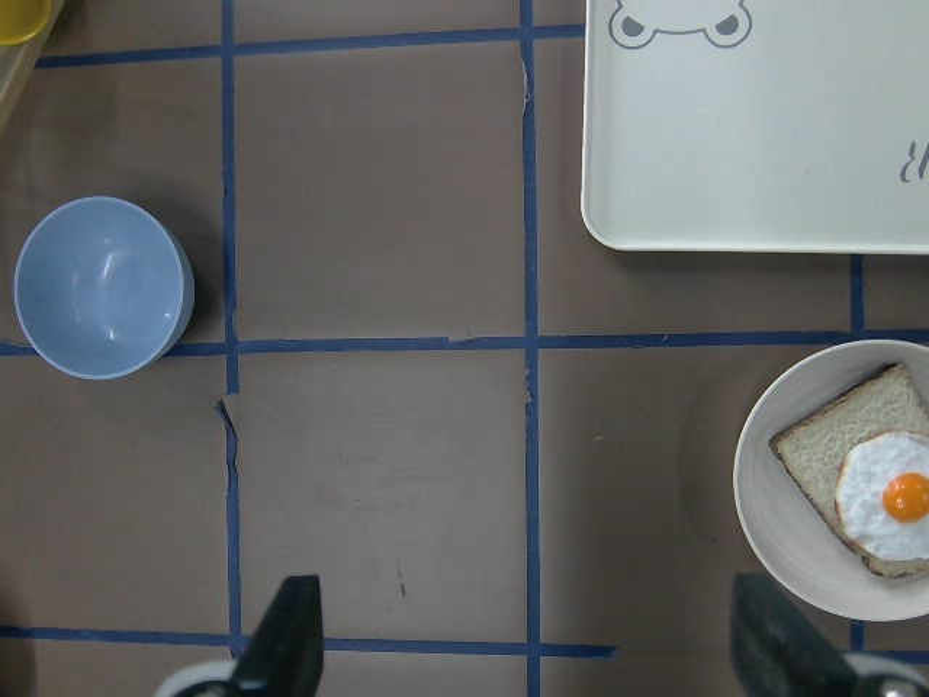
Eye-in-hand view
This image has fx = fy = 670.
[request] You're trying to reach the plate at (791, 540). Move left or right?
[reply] Right.
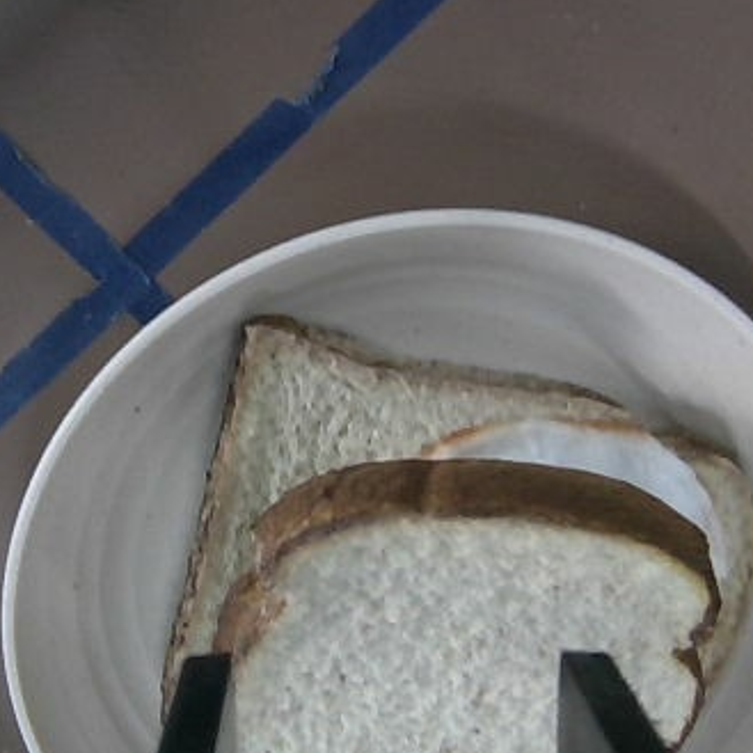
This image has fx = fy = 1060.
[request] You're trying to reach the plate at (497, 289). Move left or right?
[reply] Right.
